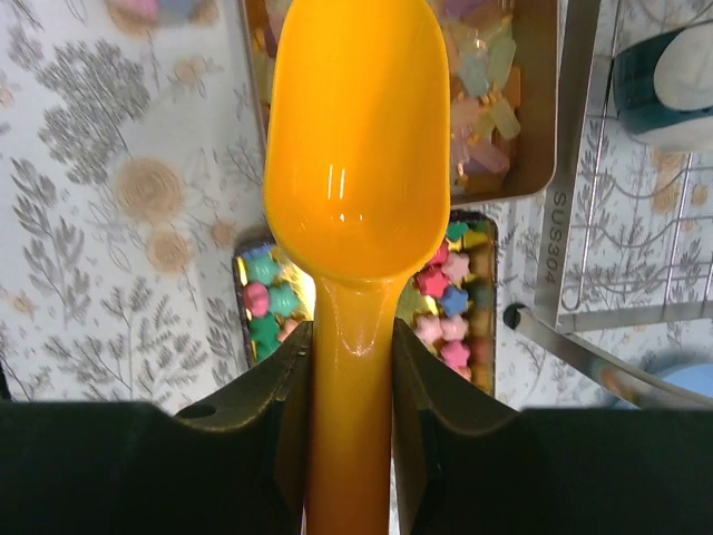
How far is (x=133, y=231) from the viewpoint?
0.286m

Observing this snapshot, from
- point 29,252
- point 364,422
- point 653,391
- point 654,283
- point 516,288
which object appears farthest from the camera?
point 654,283

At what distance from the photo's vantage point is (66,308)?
0.946 feet

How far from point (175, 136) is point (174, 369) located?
163 mm

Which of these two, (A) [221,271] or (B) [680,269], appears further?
(B) [680,269]

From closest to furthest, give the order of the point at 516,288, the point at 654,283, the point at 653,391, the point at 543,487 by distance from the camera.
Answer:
1. the point at 543,487
2. the point at 653,391
3. the point at 516,288
4. the point at 654,283

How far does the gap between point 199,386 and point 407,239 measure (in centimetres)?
25.1

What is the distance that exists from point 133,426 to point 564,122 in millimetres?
306

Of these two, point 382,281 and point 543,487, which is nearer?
point 543,487

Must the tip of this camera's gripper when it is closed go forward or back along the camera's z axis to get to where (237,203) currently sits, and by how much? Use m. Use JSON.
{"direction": "forward", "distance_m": 0.148}

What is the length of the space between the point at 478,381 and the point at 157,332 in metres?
0.246

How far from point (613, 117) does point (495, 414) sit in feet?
1.166

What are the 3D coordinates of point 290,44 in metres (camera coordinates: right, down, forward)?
(-0.021, -0.071, 0.136)

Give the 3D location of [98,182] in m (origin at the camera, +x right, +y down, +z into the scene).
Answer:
(-0.163, -0.057, 0.274)

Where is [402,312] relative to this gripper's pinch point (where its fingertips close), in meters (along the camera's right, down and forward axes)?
(0.037, 0.012, 0.189)

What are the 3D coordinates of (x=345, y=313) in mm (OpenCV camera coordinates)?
(-3, 11, 120)

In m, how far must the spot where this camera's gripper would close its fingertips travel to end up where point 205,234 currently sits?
0.185

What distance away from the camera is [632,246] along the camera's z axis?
38.1 cm

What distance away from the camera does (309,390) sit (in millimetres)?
108

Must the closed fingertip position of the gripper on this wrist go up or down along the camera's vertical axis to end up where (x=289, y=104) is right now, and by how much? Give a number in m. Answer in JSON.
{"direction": "up", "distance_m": 0.071}

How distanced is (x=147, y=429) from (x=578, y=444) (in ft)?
0.108

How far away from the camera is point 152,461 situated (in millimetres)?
35

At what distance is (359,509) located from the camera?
0.385 ft

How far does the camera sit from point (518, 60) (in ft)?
0.984

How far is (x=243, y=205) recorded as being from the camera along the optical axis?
29.8cm

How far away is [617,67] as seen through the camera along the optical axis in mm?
272

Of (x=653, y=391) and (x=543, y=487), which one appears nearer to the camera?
(x=543, y=487)
